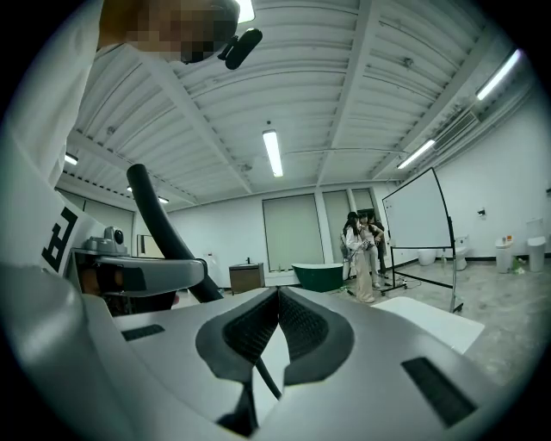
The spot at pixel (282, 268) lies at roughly 4.97 meters from the camera.
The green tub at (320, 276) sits 3.75 meters from the camera.
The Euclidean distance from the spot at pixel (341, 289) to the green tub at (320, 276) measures 0.82 meters.
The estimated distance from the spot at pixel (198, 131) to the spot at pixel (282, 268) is 5.11 meters.
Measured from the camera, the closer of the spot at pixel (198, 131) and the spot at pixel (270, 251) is the spot at pixel (198, 131).
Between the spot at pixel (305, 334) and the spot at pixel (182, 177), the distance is 5.43 meters.
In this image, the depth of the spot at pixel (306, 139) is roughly 3.20 meters.
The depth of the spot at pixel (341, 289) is 3.54 meters.
